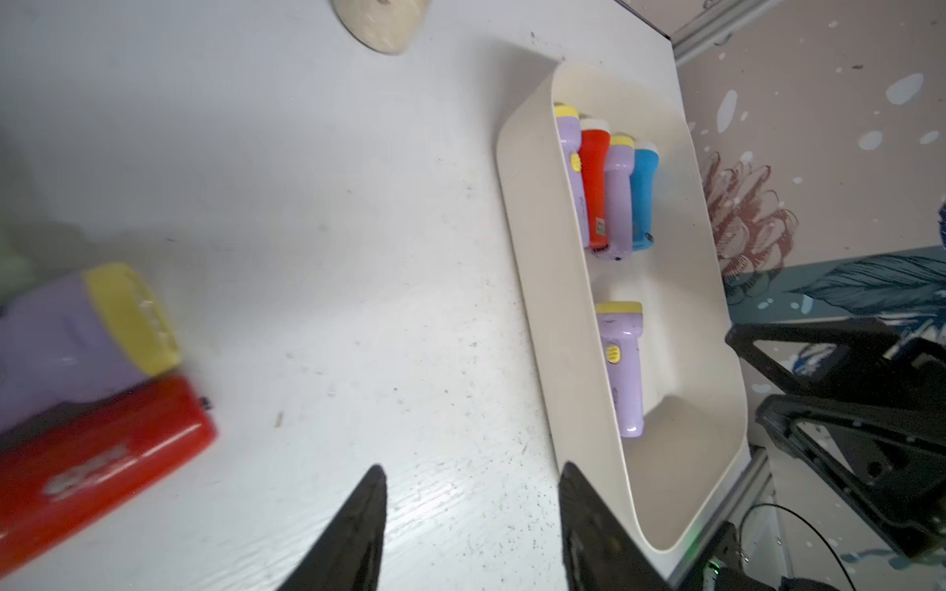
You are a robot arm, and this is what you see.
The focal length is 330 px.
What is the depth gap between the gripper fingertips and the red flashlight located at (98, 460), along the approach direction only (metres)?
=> 0.017
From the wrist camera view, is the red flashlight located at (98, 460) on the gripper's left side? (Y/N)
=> Y
